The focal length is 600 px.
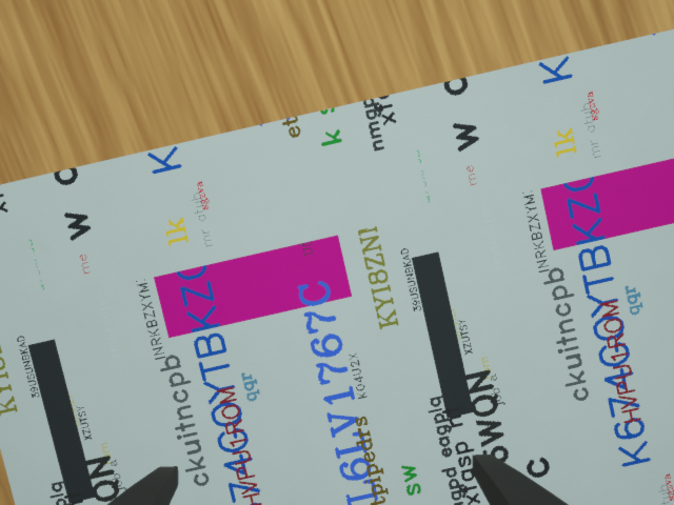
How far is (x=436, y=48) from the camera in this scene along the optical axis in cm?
22.0

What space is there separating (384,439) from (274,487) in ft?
0.15

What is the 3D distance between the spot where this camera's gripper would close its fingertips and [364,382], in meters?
0.07

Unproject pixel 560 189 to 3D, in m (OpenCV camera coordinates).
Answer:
(0.083, -0.023, 0.222)

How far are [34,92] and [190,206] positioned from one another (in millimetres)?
71

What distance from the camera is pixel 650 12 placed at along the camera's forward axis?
8.63 inches

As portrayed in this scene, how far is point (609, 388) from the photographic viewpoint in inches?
8.92

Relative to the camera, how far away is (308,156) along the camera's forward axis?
22.2cm

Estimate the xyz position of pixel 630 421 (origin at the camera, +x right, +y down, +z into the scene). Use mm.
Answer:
(111, 64, 227)

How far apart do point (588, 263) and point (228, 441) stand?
151 mm

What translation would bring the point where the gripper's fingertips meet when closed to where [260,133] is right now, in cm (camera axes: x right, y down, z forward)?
(-2.5, -10.3, 5.8)

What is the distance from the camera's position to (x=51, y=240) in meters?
0.22

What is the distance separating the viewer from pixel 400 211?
0.731 feet

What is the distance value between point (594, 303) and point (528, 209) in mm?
43

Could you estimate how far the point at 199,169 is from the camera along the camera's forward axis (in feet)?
0.73

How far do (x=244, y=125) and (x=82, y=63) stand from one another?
0.06 m

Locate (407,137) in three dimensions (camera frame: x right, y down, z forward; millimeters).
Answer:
(26, -43, 221)

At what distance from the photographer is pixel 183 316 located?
0.23 metres

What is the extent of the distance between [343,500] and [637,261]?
143mm

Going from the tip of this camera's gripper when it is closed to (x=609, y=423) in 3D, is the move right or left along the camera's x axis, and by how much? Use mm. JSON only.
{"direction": "right", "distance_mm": 106}

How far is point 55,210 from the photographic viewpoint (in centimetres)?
22.3
